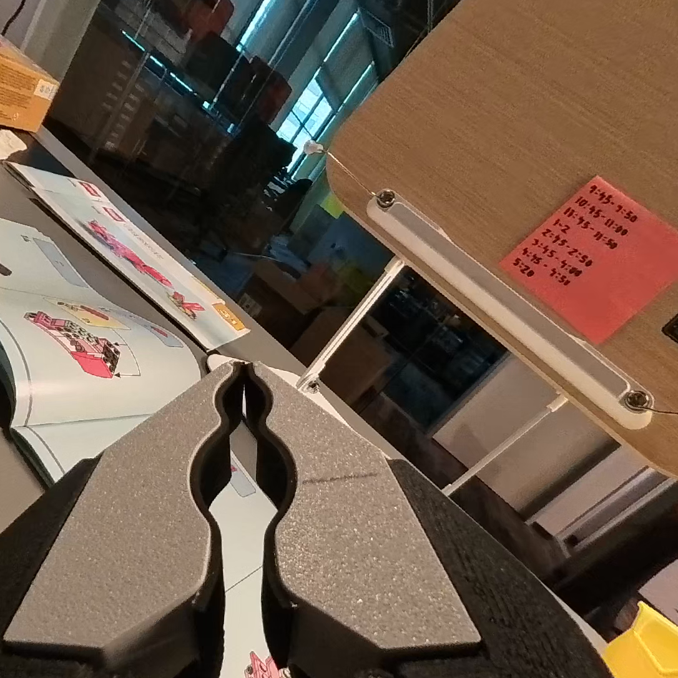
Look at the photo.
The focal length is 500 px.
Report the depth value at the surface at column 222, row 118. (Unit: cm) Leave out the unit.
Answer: 445.2
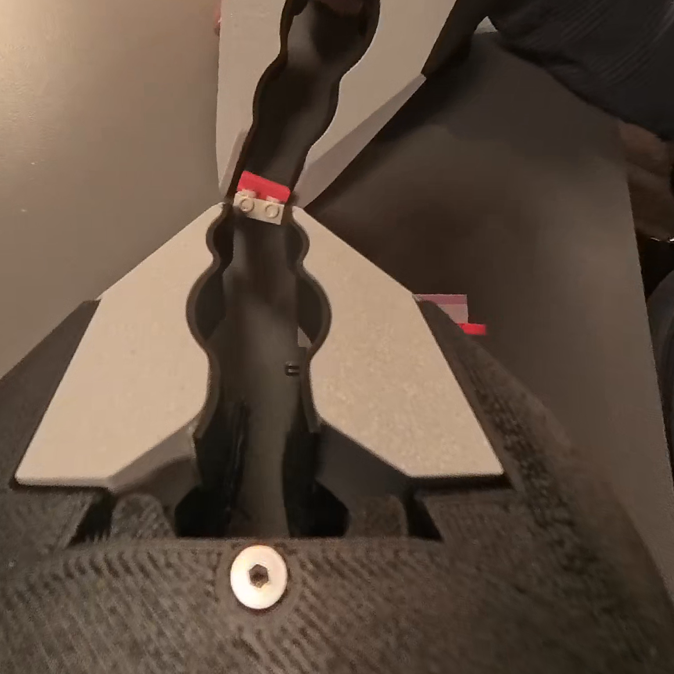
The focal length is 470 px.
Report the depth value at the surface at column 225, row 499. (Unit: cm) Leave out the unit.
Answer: 14.1
